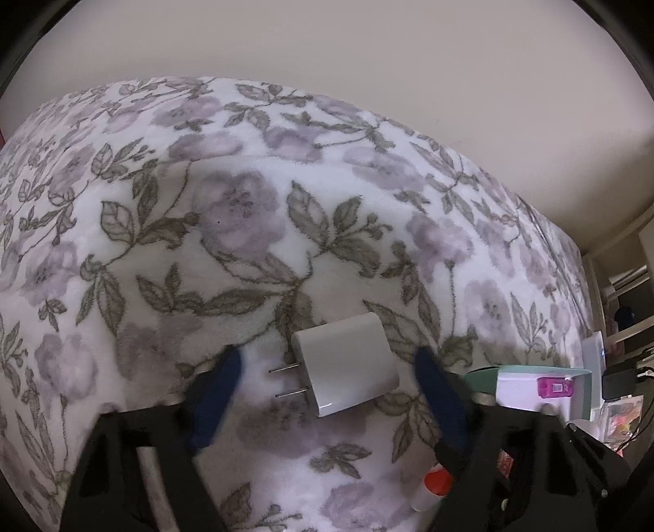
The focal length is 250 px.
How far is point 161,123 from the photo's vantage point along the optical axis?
171 mm

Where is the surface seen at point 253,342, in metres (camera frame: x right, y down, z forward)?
(-0.038, 0.032, 0.126)

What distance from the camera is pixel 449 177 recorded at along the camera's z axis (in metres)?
0.229

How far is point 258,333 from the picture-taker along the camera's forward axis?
0.421ft

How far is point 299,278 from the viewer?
0.146 m

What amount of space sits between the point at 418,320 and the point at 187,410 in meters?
0.139

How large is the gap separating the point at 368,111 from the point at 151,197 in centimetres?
24.3

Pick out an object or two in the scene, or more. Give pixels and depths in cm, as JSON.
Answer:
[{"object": "floral blanket", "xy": [245, 213], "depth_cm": 15.4}, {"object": "white charger", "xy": [346, 364], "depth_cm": 10.8}]

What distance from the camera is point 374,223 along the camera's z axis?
17.5cm

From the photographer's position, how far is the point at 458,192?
22.3 centimetres

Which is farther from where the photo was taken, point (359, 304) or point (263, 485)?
point (359, 304)

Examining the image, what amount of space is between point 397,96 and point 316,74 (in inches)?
3.92

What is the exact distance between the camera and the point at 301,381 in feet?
0.407

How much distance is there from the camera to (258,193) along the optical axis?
162 millimetres

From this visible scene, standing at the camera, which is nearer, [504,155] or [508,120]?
[508,120]

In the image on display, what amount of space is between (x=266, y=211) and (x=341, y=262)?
60 mm

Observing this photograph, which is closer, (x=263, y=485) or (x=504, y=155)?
(x=263, y=485)

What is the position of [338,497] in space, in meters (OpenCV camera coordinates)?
(0.007, 0.120, 0.101)
